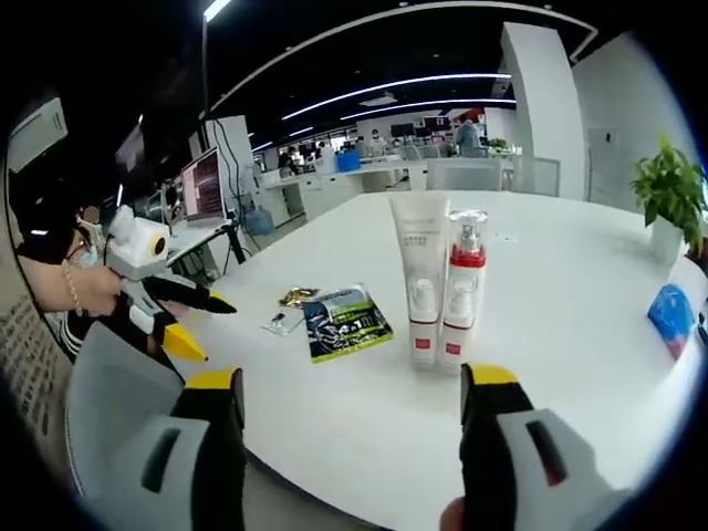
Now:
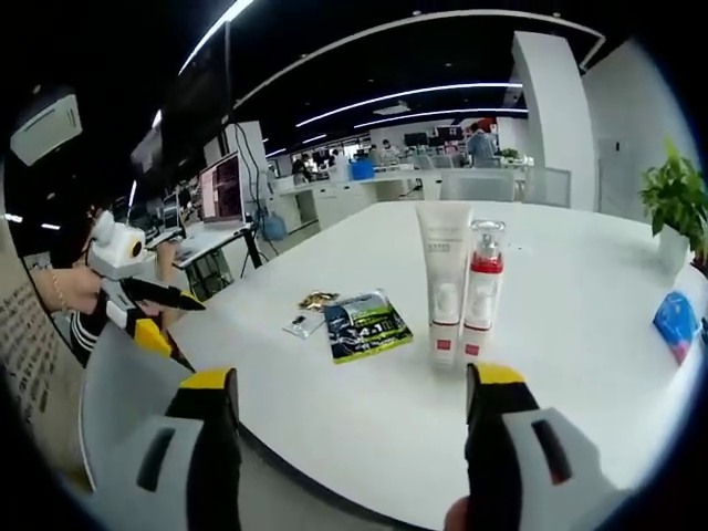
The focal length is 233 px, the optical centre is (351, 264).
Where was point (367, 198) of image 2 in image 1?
[354, 190]
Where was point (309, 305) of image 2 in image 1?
[289, 302]
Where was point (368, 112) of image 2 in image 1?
[355, 104]
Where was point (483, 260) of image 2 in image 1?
[464, 253]
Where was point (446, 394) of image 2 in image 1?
[429, 393]
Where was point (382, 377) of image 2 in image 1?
[360, 376]
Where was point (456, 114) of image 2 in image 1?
[443, 105]
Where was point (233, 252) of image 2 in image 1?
[217, 249]
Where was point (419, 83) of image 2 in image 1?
[406, 74]
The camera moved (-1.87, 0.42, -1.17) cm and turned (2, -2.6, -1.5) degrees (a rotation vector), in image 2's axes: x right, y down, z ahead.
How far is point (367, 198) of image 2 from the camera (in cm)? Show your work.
In image 1: (354, 190)
Lens distortion: small
With the camera's turn undone = (354, 190) rotated by (-2, 2.6, 1.5) degrees = (366, 199)
Shift in x = 366 - 367 = -1 px, too small to triangulate
Depth: about 283.4 cm
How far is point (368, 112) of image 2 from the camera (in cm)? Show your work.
In image 1: (355, 104)
Lens distortion: too large to triangulate
Depth: about 486.5 cm
